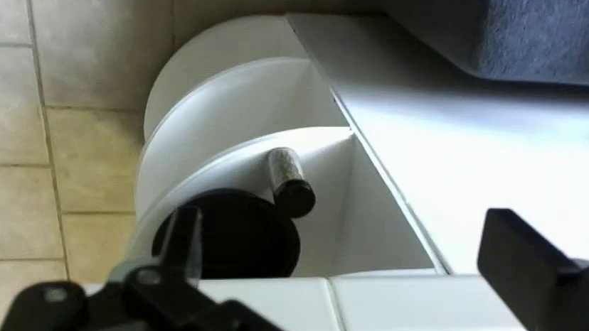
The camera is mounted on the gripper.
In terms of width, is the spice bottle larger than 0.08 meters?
nope
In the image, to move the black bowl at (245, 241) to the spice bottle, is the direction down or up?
up
